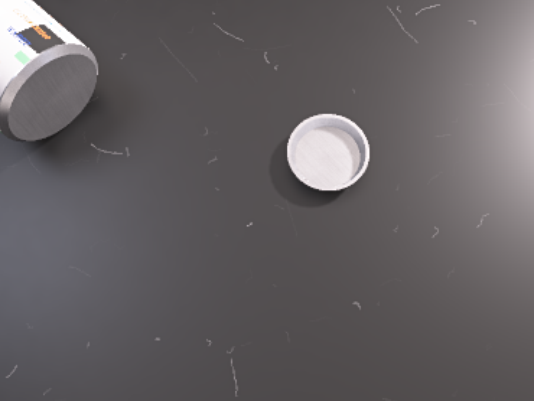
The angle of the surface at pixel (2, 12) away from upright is 68 deg.
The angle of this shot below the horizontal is 72 deg.
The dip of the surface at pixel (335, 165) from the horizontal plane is 0 deg.
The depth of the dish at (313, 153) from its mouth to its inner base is 9 millimeters.
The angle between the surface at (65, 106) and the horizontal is 90 deg.
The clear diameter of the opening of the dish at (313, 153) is 49 millimeters.
